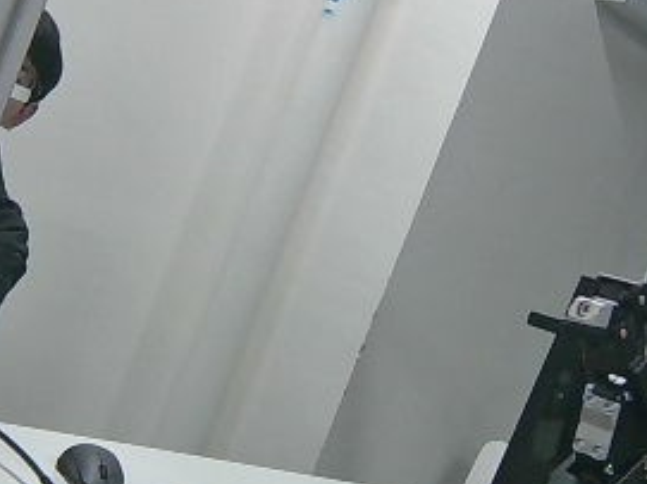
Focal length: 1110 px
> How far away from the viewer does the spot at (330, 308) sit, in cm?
Close to 272.0 cm.
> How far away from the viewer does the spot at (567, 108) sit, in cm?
Close to 283.3 cm.
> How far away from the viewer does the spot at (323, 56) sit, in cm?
Close to 279.6 cm.
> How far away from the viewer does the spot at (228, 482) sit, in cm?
Close to 159.0 cm.
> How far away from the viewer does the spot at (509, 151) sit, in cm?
Close to 275.3 cm.
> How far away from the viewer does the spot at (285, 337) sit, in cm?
Close to 280.0 cm.
